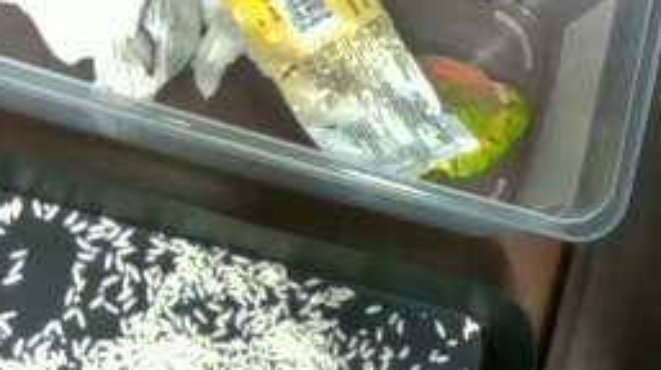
Question: Is the spot at (145, 78) nearer to the point the photo was taken from than the spot at (621, 111)?
Answer: No

Question: So how far away from us is the spot at (104, 330) in this picture? Use cm.
Answer: The spot at (104, 330) sits about 34.4 centimetres away.

Question: Tell me how far into the scene the spot at (451, 8) sits, measured from the camera. Use cm.
Answer: The depth is 38.5 centimetres.

Question: depth from camera for the spot at (446, 181)
Use cm.
Answer: Looks like 36.3 centimetres.

